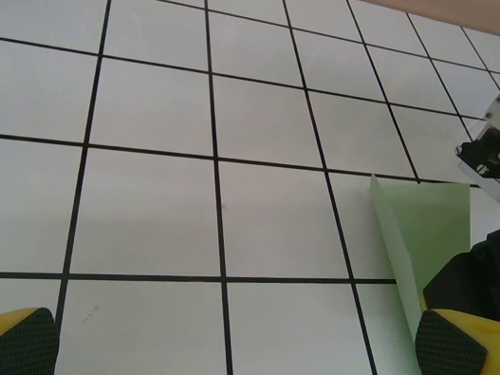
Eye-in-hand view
Is the paper plane @ (x=423, y=226) positioned to the left or right of the gripper in this frame? Tell me briefly.
Answer: The paper plane @ (x=423, y=226) lies to the gripper's right.
Please estimate how far the paper plane @ (x=423, y=226) lies ahead of the gripper tips along its pointing axis. I need it in inches. Use a full sentence.
Answer: In the pointing direction, the distance still to close between the jaws and the paper plane @ (x=423, y=226) is 7.6 inches.
